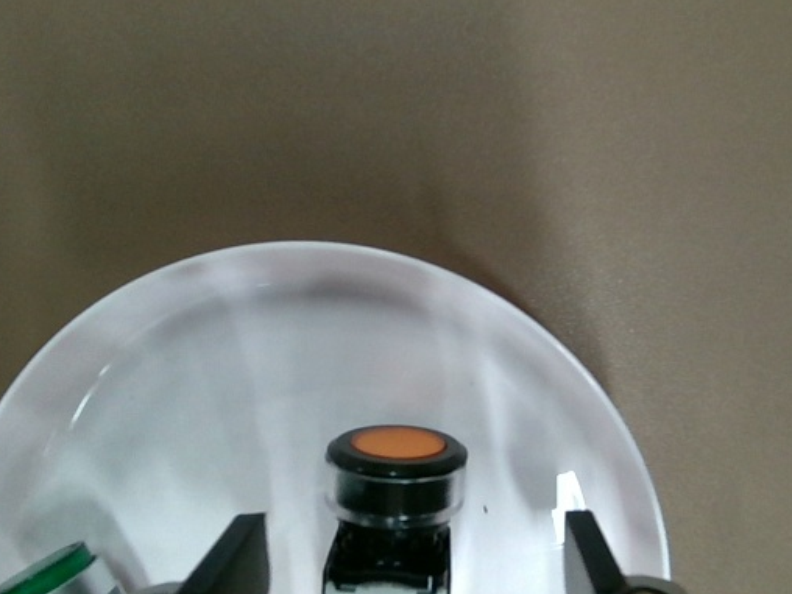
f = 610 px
Query: What's the planar correction from the current tool axis to the plate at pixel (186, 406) in centimetres? Use signs: + is right and down.
Result: [-6, -3]
